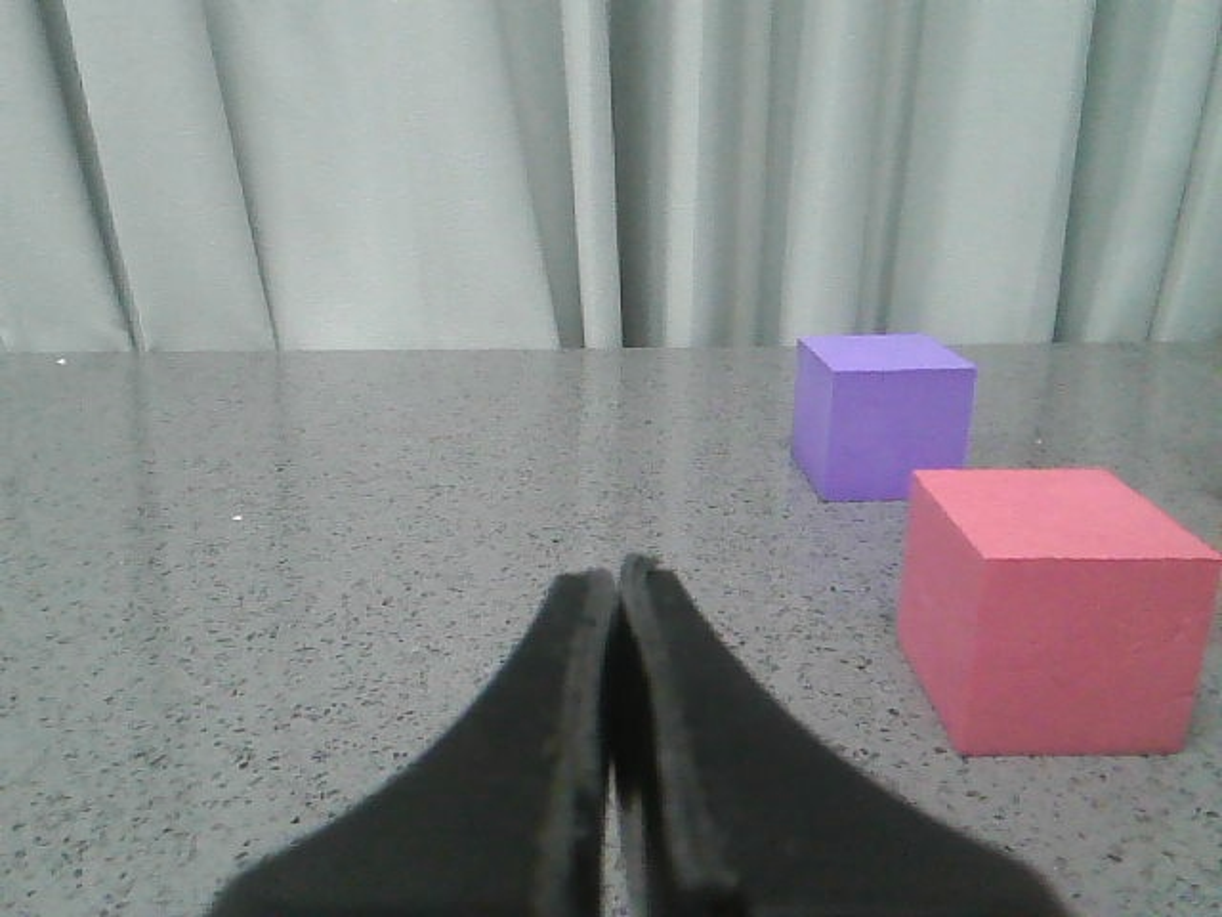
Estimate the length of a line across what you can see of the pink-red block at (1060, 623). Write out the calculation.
Real size ~ 8.1 cm
Edge pixels: (1060, 470), (1060, 753)
Size in pixels = 753 - 470 = 283 px
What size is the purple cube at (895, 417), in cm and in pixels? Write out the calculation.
Real size ~ 7.9 cm
Edge pixels: (795, 417), (969, 417)
Size in pixels = 969 - 795 = 174 px
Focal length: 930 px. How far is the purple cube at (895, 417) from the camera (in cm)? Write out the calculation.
Depth = focal length * real size / size in pixels = 930 * 7.9 / 174 = 42.2 cm
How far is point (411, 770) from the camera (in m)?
0.070
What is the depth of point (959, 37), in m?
0.623
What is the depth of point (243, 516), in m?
0.398
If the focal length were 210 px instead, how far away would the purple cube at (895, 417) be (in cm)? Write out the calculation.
Depth = focal length * real size / size in pixels = 210 * 7.9 / 174 = 9.5 cm
